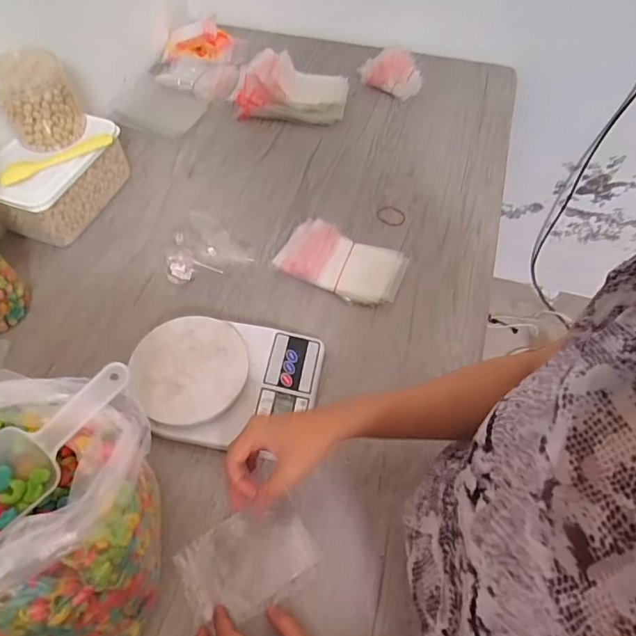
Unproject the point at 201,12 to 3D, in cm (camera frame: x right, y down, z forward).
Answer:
(-34.6, -90.6, 139.8)

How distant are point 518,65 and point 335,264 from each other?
696 mm

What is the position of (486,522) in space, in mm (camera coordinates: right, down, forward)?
(94, 114, 280)

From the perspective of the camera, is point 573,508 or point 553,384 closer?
point 573,508

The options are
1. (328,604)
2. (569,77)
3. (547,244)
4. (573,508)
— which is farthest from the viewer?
(547,244)

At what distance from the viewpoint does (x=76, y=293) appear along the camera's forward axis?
0.678 metres

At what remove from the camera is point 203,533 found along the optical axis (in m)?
0.498

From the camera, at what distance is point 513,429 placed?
291 mm

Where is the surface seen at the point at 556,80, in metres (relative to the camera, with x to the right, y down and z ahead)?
(0.519, -0.518, 1.053)

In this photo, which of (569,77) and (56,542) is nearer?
(56,542)

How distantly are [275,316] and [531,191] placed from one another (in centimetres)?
97.8

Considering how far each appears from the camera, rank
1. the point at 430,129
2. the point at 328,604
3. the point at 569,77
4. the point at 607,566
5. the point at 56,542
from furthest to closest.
1. the point at 569,77
2. the point at 430,129
3. the point at 328,604
4. the point at 56,542
5. the point at 607,566

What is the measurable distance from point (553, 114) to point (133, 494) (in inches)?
47.33

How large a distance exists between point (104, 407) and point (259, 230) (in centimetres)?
42.8

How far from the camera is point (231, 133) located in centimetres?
87.0

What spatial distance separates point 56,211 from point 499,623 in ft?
2.179

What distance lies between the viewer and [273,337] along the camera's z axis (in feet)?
1.977

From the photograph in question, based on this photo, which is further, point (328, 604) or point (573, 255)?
point (573, 255)

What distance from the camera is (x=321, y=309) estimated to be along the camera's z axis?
65.3cm

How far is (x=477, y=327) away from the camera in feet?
2.108

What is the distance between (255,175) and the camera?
0.808m

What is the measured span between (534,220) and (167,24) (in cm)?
128.1

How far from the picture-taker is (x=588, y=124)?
1.147 m
